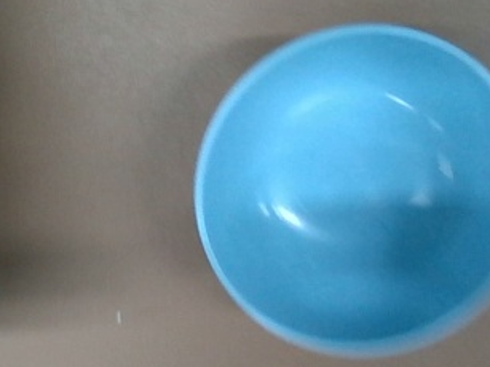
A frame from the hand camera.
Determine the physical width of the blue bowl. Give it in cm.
It measures about 13.5 cm.

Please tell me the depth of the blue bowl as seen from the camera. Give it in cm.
Roughly 28.1 cm from the viewpoint.

